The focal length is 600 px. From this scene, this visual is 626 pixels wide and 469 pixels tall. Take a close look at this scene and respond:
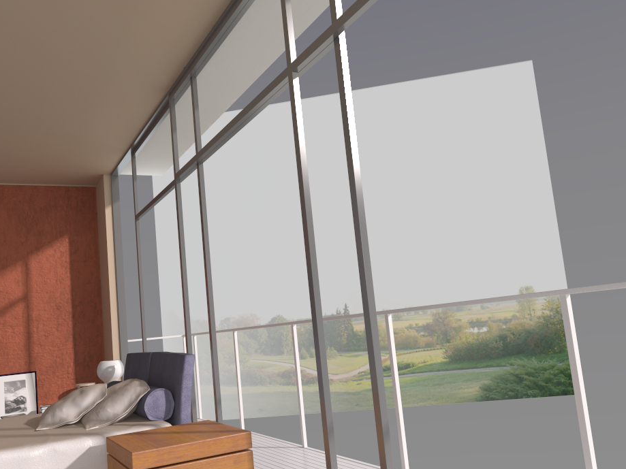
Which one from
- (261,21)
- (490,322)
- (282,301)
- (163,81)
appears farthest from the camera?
(282,301)

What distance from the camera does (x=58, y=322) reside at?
7.51m

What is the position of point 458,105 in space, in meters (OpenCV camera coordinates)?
(5.73, -5.06, 23.87)

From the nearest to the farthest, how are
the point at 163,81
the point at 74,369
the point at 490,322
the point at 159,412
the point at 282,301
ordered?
the point at 159,412 → the point at 163,81 → the point at 74,369 → the point at 490,322 → the point at 282,301

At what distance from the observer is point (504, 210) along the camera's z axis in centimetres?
2302

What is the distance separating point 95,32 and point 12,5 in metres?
0.55

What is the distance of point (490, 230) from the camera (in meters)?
23.0

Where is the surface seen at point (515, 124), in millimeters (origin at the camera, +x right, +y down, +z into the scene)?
(7777, -4240, 23361)

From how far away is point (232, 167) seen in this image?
25344mm

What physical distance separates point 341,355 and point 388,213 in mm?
5872

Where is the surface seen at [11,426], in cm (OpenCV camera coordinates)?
(-200, 127, 397)

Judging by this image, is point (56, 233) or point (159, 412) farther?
point (56, 233)

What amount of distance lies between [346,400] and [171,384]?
20.4m

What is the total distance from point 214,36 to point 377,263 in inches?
781

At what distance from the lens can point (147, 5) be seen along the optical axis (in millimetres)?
3872

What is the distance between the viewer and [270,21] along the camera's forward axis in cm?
424

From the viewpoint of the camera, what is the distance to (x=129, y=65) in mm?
4673

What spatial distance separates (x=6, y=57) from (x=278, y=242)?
20.3 m

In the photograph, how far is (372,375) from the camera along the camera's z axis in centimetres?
266

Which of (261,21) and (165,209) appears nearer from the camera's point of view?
(261,21)

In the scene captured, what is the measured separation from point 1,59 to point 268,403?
68.8ft

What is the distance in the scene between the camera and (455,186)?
77.1ft

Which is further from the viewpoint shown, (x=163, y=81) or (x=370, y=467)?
(x=163, y=81)
